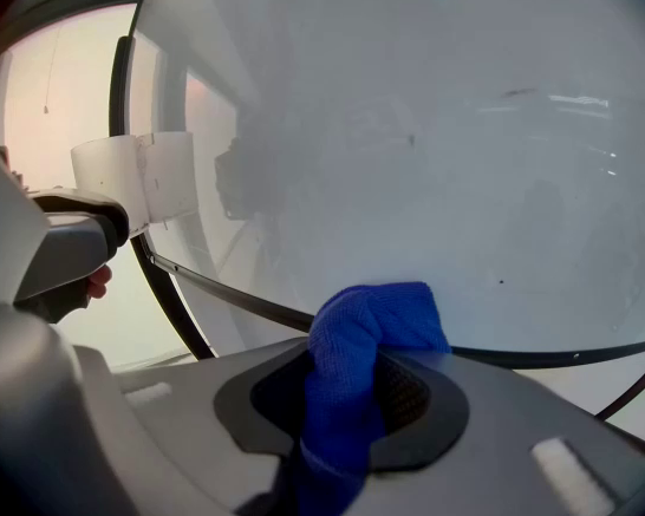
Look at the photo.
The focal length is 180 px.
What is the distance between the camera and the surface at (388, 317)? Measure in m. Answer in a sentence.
Measured from the camera, the surface at (388, 317) is 0.084 m away.
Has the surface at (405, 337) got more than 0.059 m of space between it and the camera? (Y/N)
Y
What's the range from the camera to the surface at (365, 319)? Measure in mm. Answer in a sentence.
In camera coordinates, the surface at (365, 319) has a depth of 82 mm.
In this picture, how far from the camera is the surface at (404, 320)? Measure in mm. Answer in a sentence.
The z-distance from the camera to the surface at (404, 320) is 83 mm.
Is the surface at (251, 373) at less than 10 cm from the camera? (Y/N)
Y
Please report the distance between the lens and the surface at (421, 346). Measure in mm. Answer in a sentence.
Looking through the camera, the surface at (421, 346) is about 81 mm away.
